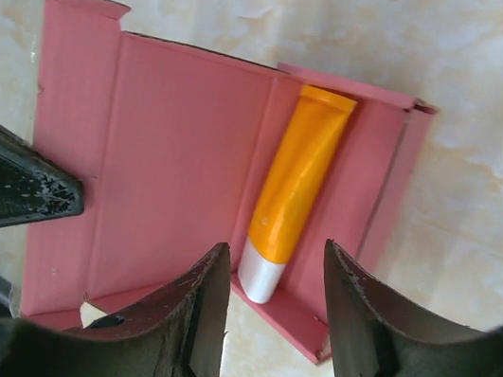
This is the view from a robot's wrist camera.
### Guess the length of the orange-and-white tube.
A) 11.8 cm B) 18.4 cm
A)

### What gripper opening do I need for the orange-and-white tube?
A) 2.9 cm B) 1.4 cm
A)

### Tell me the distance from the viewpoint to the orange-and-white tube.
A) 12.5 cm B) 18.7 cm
B)

